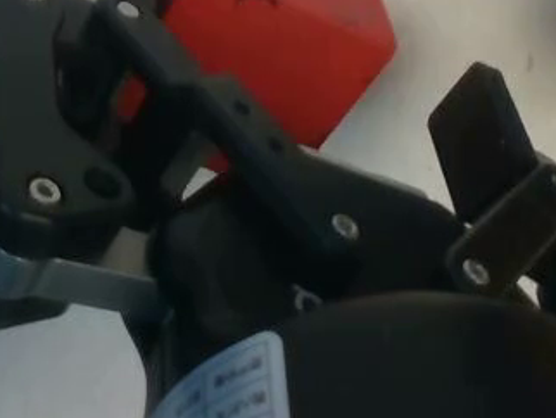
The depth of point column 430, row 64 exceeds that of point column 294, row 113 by 6.3 cm.
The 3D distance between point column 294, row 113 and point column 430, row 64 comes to 7.6 cm.
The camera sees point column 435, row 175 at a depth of 32.2 cm.
